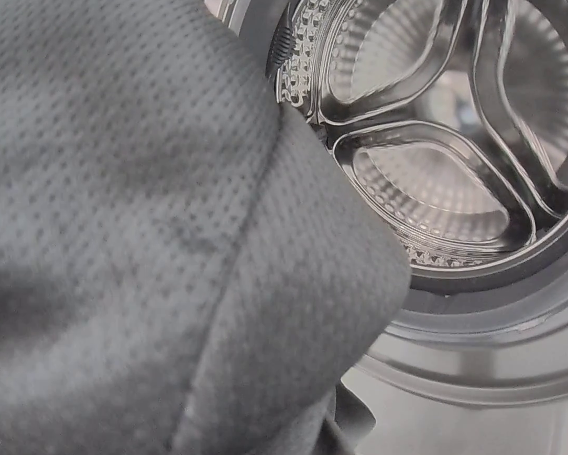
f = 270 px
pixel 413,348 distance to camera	8.2 in.
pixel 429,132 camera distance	15.2 in.
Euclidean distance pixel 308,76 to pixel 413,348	18.2 in.
